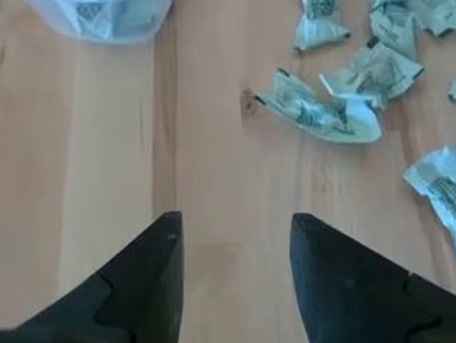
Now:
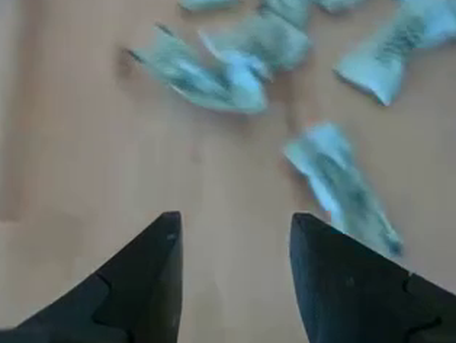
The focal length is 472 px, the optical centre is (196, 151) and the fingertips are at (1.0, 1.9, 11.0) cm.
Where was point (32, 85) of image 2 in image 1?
[173, 131]
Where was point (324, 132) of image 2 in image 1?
[441, 155]
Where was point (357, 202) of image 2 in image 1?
out of view
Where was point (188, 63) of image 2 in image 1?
[306, 100]
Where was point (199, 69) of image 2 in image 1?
[317, 105]
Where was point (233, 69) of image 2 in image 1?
[348, 102]
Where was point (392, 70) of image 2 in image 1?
out of view
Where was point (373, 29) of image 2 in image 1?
out of view
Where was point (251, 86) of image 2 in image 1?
[367, 117]
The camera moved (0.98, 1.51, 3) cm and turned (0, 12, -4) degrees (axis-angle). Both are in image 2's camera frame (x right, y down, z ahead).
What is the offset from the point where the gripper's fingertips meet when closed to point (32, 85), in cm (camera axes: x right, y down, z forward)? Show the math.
Same point in image 1: (173, 131)
Lens distortion: small
Corrected for the turn = (173, 131) rotated by (0, -12, 4) degrees = (73, 125)
Shift in x = 73 - 32 = 41 px
Pixels from centre = 73 - 196 = -123 px
Depth = (focal length · move right - pixels from centre · move ahead) / shift = (472 · 0.98 - (-123) · 3) / 41 = (462.56 - (-369)) / 41 = 831.56 / 41 = 20.3 cm
Right of the camera = (x - centre x) · depth / focal length = (32 - 196) · 20.3 / 472 = -7.1 cm
Down from the camera = (y - centre y) · depth / focal length = (85 - 151) · 20.3 / 472 = -2.8 cm
From the fingertips = (right, down, depth) - fingertips = (-7.1, -2.8, 20.3) - (1.0, 1.9, 11.0) = (-8.1, -4.7, 9.3) cm
Would the fingertips close on that exact spot? no
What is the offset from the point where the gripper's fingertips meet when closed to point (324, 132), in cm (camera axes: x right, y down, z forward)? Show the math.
Same point in image 1: (441, 155)
Lens distortion: small
Corrected for the turn = (441, 155) rotated by (0, -12, 4) degrees = (326, 167)
Shift in y = 167 - 132 = 35 px
Pixels from centre = 167 - 151 = 16 px
Depth = (focal length · move down - pixels from centre · move ahead) / shift = (472 · 1.51 - 16 · 3) / 35 = (712.72 - 48) / 35 = 664.72 / 35 = 19.0 cm
Right of the camera = (x - centre x) · depth / focal length = (324 - 196) · 19.0 / 472 = 5.2 cm
Down from the camera = (y - centre y) · depth / focal length = (132 - 151) · 19.0 / 472 = -0.8 cm
From the fingertips = (right, down, depth) - fingertips = (5.2, -0.8, 19.0) - (1.0, 1.9, 11.0) = (4.2, -2.7, 8.0) cm
Would the fingertips close on that exact spot? no
